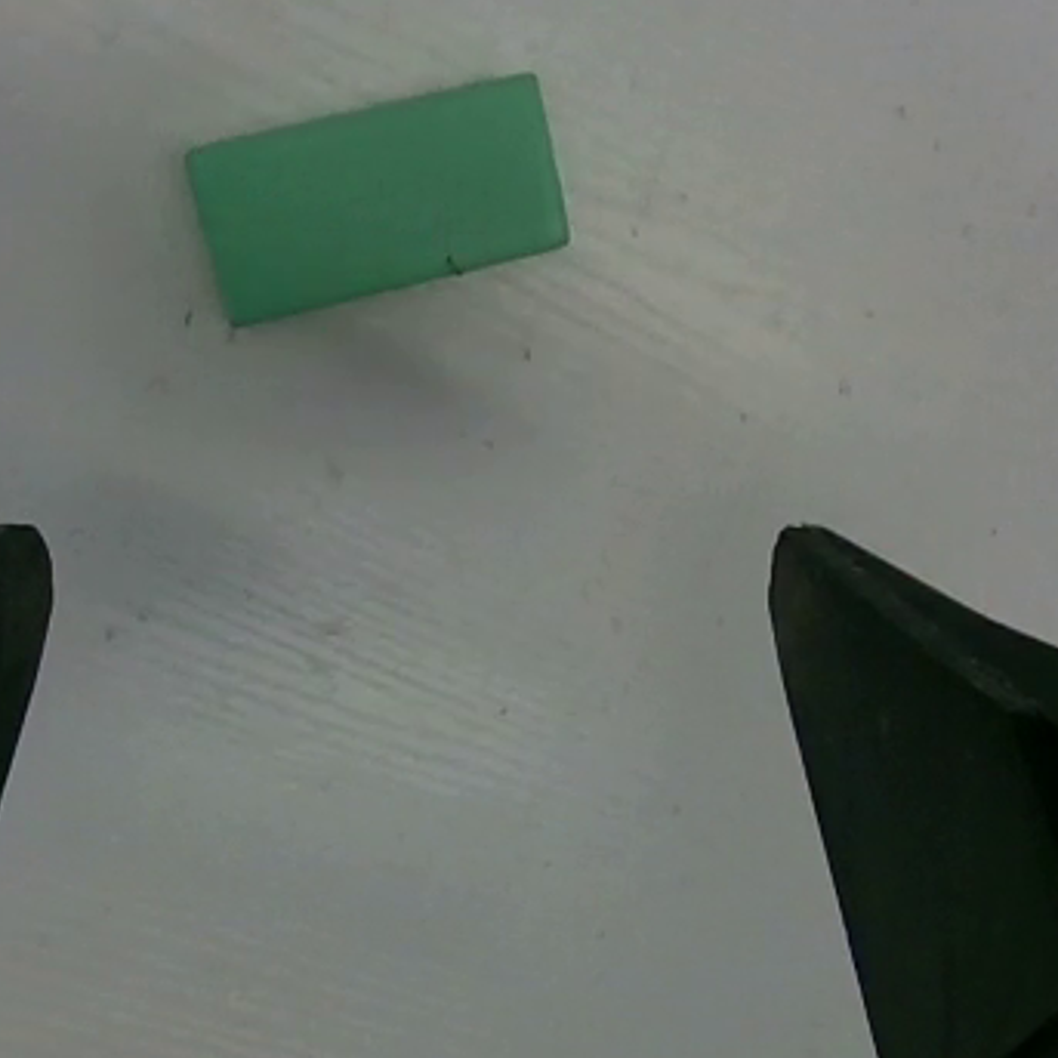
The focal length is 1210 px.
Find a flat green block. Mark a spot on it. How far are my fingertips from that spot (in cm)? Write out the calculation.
Where the fingertips would meet: at (397, 609), depth ≈ 14.8 cm
Flat green block: at (377, 202), depth ≈ 19.5 cm
Forward = object depth − fingertip depth = 19.5 − 14.8 = 4.7 cm
Right of the fingertips ≈ -0.6 cm
Down from the fingertips ≈ -5.8 cm
Total distance = √(forward² + right² + down²) = √(4.7² + (-0.6)² + (-5.8)²) = 7.5 cm
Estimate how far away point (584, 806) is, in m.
0.24
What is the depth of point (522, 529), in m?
0.23
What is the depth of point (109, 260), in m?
0.20
